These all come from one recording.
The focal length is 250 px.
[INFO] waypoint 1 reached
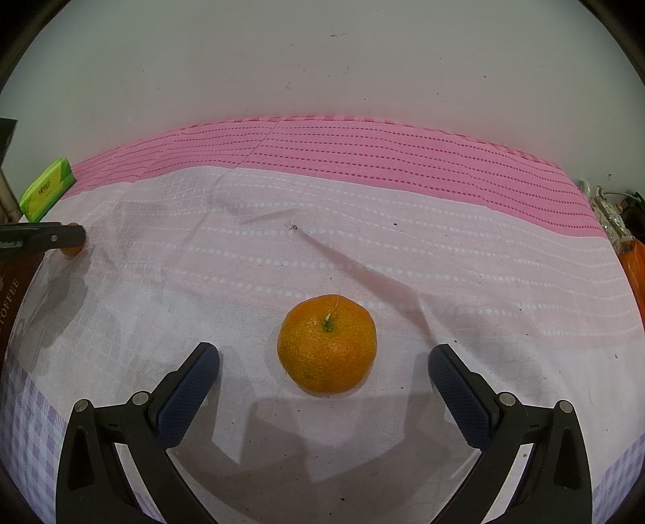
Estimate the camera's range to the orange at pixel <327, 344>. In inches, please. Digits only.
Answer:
3.5
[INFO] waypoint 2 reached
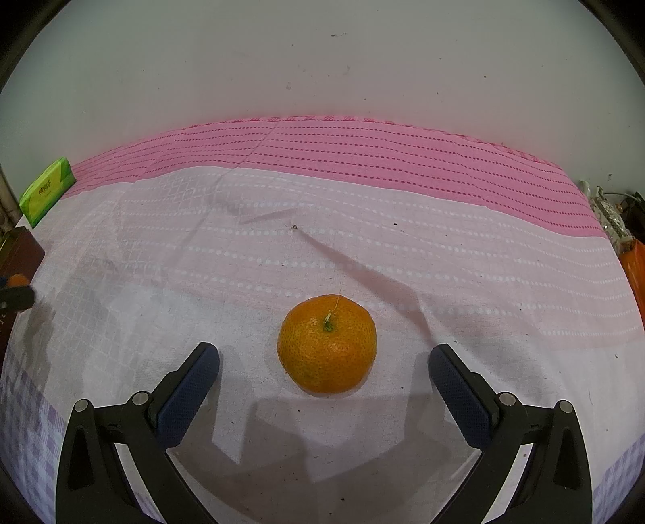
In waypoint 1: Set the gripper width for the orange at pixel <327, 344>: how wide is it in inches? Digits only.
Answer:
1.6
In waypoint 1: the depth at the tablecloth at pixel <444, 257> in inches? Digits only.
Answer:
5.8
